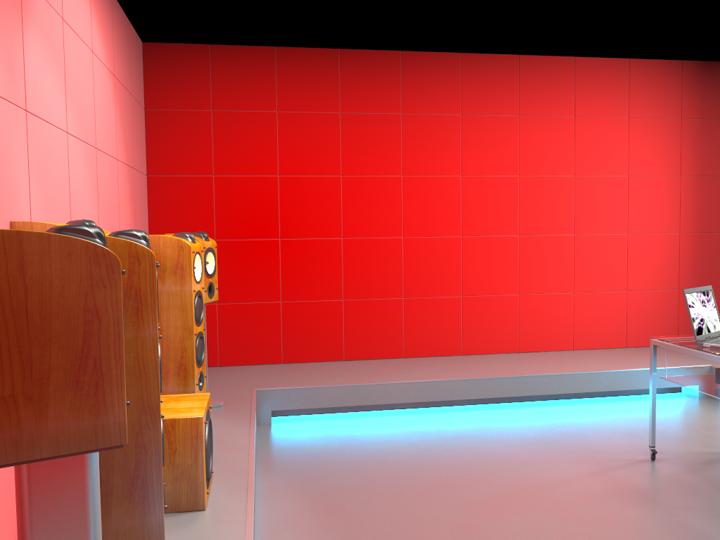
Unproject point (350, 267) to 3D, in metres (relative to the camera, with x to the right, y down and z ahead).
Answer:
(-0.08, -0.02, 5.05)

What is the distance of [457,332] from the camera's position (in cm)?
522

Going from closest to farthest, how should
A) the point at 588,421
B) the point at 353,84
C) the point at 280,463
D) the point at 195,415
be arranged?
1. the point at 195,415
2. the point at 280,463
3. the point at 588,421
4. the point at 353,84

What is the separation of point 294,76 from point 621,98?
9.18ft

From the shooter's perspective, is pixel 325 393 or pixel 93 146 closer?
pixel 93 146

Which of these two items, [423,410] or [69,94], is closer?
[69,94]

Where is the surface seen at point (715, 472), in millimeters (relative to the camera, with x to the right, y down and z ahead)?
(1871, 1068, 3282)

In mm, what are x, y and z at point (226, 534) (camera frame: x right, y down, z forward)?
(-463, 915, 2155)

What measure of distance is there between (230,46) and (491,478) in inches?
143

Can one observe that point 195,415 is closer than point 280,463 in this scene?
Yes

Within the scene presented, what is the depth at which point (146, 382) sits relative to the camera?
1.64 m

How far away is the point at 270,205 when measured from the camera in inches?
194

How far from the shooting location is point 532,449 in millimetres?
3671

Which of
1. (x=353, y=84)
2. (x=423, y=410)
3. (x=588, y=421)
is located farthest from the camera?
(x=353, y=84)

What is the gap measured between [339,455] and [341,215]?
2058 mm

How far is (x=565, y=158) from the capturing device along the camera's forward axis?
529 centimetres

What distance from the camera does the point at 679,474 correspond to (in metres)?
3.27

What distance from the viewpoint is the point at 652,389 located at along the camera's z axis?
136 inches

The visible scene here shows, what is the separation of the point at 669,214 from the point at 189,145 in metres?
4.12

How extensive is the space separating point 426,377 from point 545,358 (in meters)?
1.22

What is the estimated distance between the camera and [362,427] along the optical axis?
13.5ft

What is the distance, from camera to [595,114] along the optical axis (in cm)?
531

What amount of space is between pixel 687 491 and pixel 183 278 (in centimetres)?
267
